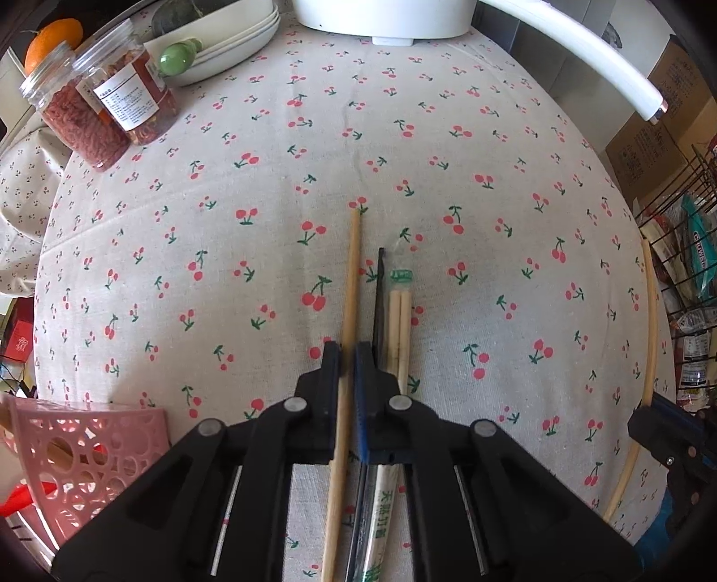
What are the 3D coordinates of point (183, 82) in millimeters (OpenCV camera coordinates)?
(-161, -196, 182)

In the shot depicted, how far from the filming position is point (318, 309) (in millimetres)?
133

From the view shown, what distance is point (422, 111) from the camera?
0.558ft

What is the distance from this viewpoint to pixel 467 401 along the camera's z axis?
0.115 m

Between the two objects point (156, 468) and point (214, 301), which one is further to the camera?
point (214, 301)

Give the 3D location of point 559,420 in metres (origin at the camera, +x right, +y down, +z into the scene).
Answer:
(0.120, 0.078, 0.105)

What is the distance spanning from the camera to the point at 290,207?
0.495 feet

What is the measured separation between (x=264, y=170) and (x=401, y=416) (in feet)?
0.511

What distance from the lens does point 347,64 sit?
0.629 feet

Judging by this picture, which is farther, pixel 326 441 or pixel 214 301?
pixel 214 301

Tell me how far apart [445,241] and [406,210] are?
27 millimetres

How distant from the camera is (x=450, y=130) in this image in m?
0.164

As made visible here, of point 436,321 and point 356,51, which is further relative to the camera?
point 356,51

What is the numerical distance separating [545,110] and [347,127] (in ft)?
0.649

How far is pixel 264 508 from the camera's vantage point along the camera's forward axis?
0.041m

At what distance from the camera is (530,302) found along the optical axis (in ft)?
0.416

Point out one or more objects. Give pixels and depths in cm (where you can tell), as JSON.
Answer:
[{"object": "pink basket", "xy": [85, 443]}, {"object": "wrapped chopsticks", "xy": [399, 322], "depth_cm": 12.6}, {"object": "tabletop", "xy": [493, 179], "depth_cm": 15.1}, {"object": "bare chopstick", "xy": [348, 313], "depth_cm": 13.0}]

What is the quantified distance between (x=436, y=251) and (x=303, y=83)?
0.178 metres
